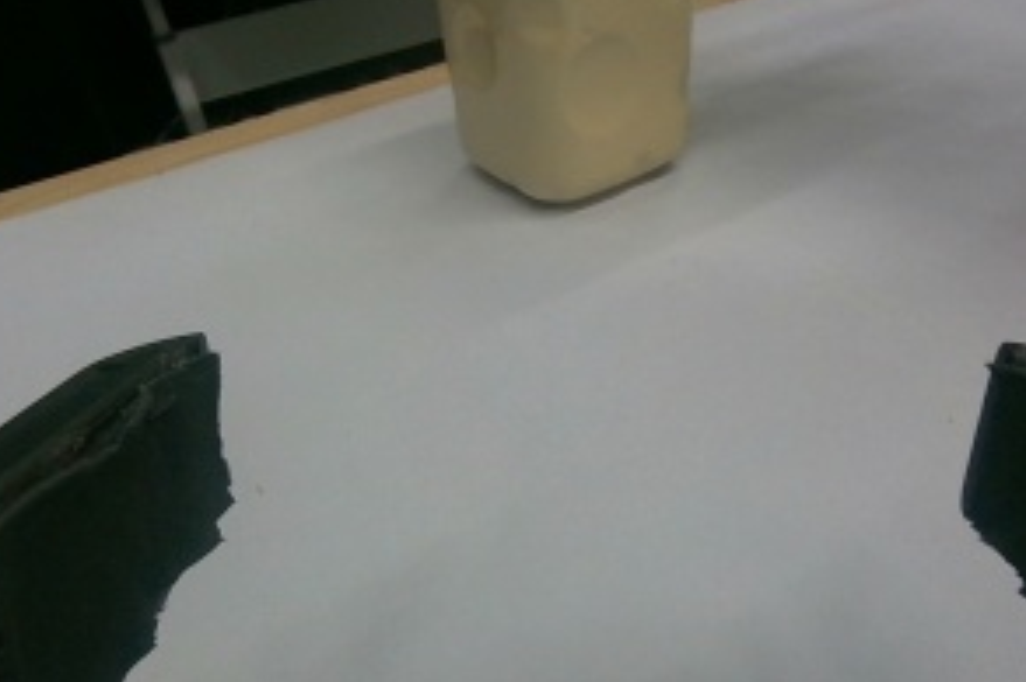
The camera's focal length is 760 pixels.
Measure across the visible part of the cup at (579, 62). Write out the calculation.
True size ≈ 9.9 cm
Opposite edges: (446, 62), (688, 62)
Size in the image = 688 − 446 = 242 px
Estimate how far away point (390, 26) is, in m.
1.72
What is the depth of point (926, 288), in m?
0.25
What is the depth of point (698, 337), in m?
0.24
